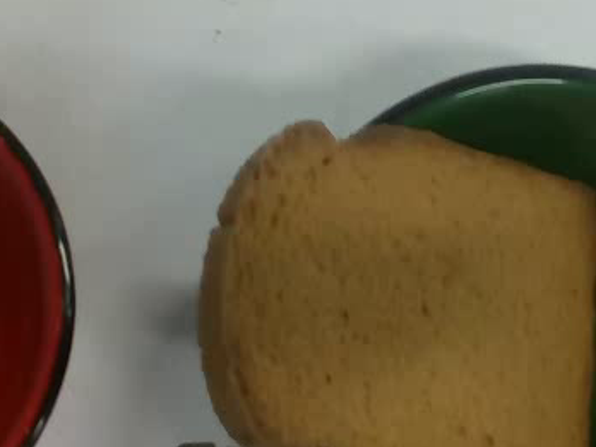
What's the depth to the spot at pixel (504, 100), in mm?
301 millimetres
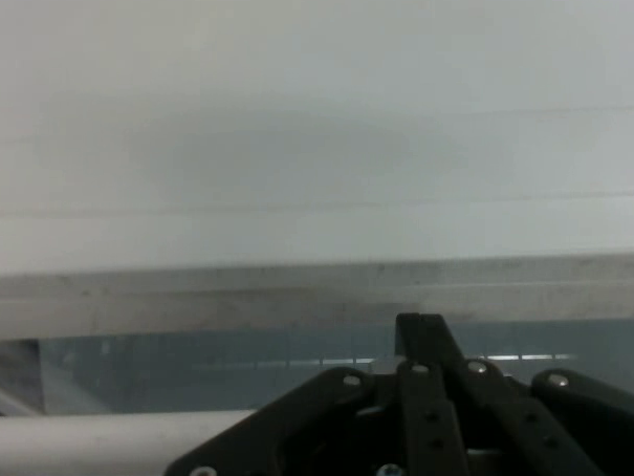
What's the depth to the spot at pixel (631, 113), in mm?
219 millimetres
